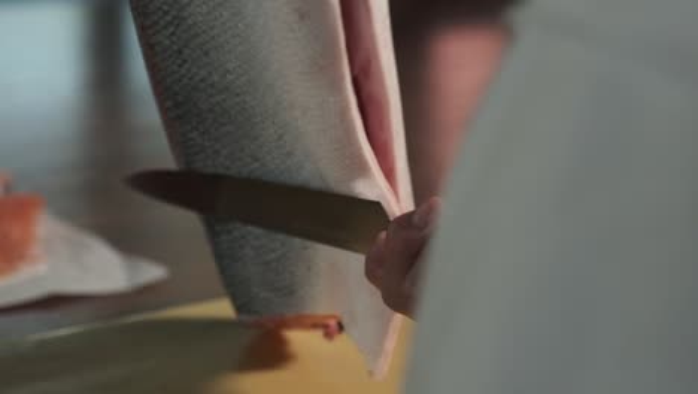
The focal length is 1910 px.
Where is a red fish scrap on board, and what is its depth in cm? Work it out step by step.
Pixel: (302, 324)
Endpoints: (242, 320), (343, 327)
Apparent span = √((343 - 242)² + (327 - 320)²) = 101 px
Actual span ≈ 7.2 cm
Depth = focal length · actual span / apparent span = 1910 · 7.2 / 101 = 136.2 cm
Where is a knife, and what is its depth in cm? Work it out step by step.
Pixel: (270, 206)
Endpoints: (127, 179), (387, 227)
Apparent span = √((387 - 127)² + (227 - 179)²) = 264 px
Actual span ≈ 16.6 cm
Depth = focal length · actual span / apparent span = 1910 · 16.6 / 264 = 120.1 cm
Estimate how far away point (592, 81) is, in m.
0.690
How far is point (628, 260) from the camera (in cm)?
69.2
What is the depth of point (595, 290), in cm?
69.4
